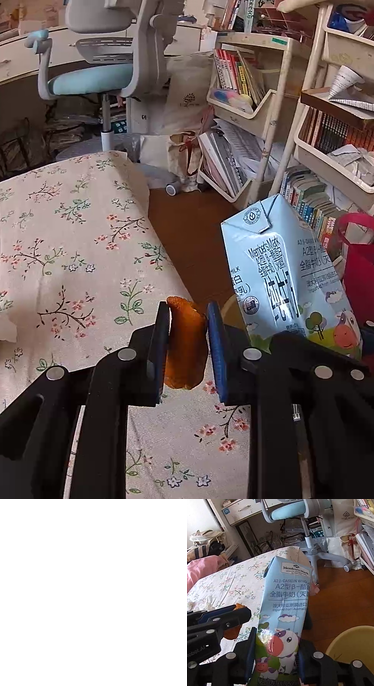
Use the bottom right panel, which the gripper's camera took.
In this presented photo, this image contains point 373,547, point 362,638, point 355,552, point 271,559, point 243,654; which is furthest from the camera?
point 355,552

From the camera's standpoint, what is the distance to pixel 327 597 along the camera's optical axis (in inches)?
29.71

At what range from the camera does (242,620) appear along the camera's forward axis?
13.6cm

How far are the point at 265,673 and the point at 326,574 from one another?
0.92 metres

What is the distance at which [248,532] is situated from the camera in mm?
1428

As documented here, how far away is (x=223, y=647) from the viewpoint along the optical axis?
7.62 inches

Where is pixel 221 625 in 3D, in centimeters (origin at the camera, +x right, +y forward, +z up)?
(-5.3, 10.6, -2.9)

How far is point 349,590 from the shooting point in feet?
2.38

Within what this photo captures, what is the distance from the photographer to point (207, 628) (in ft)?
0.30

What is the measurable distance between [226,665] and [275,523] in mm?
1702

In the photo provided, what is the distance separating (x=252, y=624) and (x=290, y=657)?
0.477 feet

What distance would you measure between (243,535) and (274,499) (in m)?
0.53

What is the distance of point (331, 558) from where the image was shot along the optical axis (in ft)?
2.91

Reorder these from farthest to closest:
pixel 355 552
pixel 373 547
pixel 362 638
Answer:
pixel 355 552
pixel 373 547
pixel 362 638

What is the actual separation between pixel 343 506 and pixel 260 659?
867 millimetres

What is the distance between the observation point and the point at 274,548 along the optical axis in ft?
4.67

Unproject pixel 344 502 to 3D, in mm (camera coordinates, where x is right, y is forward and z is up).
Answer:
(389, 575, 543)

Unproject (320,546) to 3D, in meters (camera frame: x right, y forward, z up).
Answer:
(0.291, 0.880, 0.334)

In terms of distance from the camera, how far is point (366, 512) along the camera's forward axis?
0.43 meters

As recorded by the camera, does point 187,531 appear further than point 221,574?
Yes

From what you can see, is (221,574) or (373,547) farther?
(373,547)

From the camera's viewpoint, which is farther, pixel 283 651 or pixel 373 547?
pixel 373 547

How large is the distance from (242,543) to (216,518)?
1.286 feet
